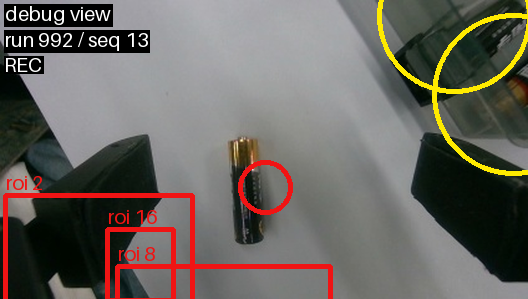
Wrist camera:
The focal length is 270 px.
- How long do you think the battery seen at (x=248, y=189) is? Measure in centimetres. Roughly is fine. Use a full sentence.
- A ruler laid along the battery seen at (x=248, y=189) would read about 5 cm.
